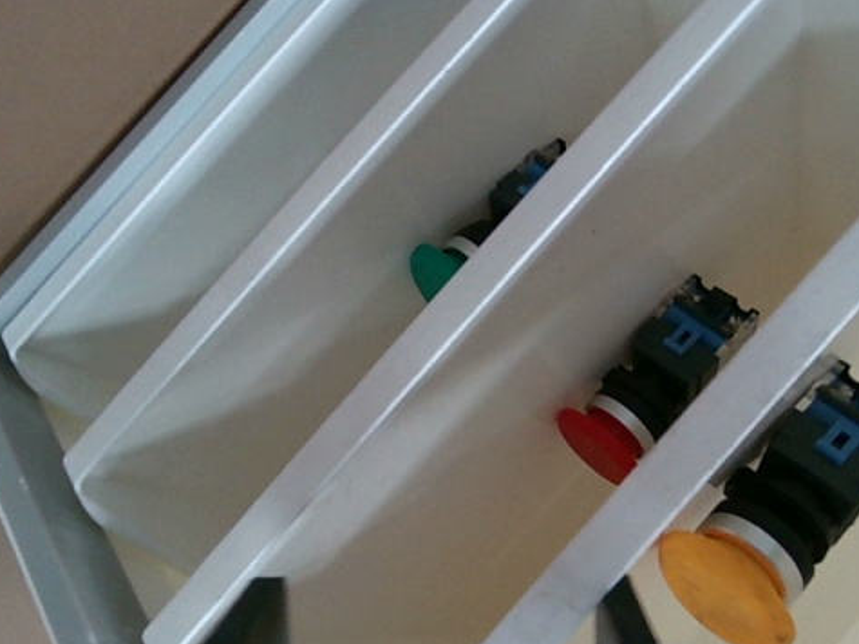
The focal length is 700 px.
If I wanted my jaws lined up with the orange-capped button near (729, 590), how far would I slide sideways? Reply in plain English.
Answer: 73 mm to the right.
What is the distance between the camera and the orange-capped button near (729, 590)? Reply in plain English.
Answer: 178 mm, roughly.
